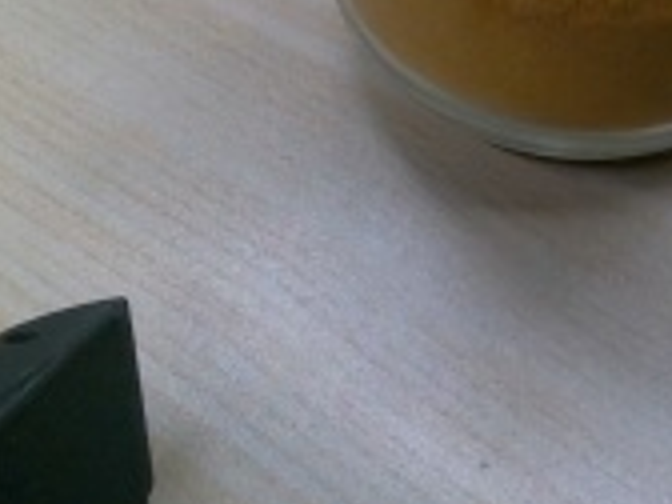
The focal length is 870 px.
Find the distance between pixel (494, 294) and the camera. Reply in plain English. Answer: Somewhere near 13.6 centimeters.
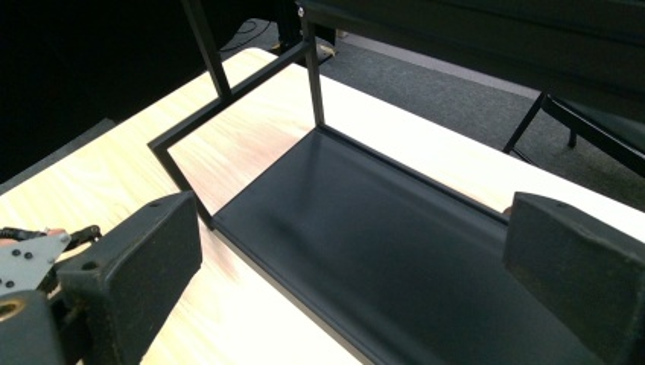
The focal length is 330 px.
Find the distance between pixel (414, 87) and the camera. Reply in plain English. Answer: Somewhere near 162.4 centimeters.
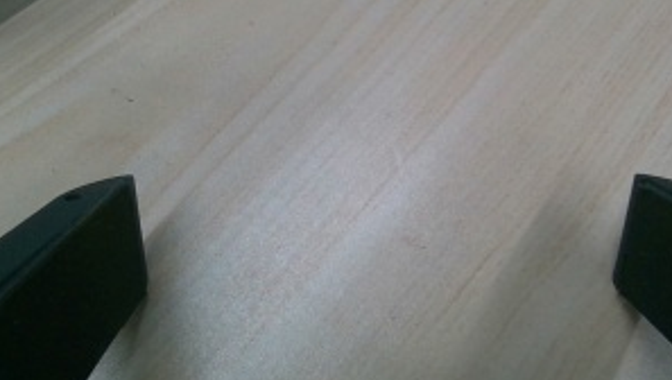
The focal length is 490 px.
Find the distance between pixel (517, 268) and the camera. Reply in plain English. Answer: Somewhere near 13.1 centimeters.
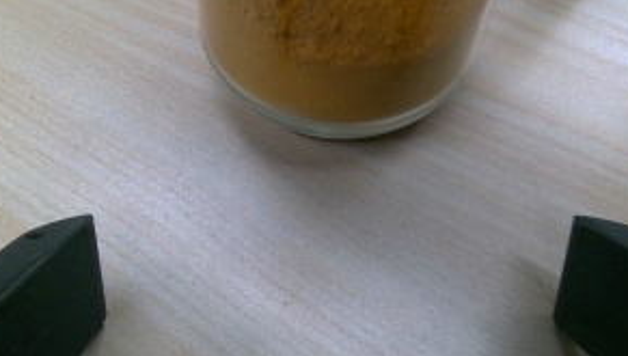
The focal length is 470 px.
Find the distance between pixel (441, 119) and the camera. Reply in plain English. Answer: Somewhere near 15.8 centimeters.
